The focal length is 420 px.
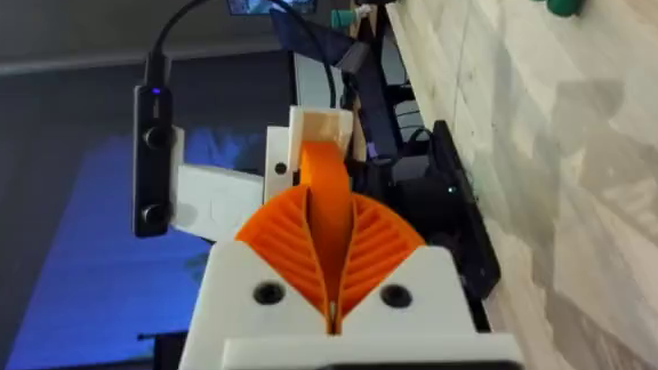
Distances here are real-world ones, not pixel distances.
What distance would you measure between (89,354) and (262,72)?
238.0cm

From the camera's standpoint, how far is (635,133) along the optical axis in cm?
21.1

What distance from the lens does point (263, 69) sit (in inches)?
136.81

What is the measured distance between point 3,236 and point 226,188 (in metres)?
3.36

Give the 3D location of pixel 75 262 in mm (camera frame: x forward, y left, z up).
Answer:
(2785, 1704, -519)

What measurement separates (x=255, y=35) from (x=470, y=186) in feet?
11.04

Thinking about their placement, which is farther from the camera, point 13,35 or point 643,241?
point 13,35

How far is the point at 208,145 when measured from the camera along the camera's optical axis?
3.26 meters

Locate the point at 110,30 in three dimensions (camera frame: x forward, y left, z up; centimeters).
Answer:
(316.5, 169.2, 119.9)

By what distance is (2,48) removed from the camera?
3213mm

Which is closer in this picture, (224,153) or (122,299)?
(122,299)

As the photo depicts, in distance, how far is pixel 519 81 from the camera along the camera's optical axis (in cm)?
31.9

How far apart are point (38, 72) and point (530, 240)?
3.98 meters

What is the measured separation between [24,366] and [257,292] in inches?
130.27

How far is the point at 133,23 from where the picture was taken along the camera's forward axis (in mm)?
3143

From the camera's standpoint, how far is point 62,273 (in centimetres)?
276.3

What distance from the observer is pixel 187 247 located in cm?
282.2

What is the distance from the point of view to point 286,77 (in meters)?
3.45

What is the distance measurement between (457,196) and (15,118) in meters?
3.75

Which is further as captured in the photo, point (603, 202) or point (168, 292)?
point (168, 292)

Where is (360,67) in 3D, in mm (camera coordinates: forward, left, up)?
(1046, -78, 295)

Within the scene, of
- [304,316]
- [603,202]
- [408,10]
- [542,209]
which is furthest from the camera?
[408,10]

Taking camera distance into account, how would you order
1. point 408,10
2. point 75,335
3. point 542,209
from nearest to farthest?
point 542,209
point 408,10
point 75,335
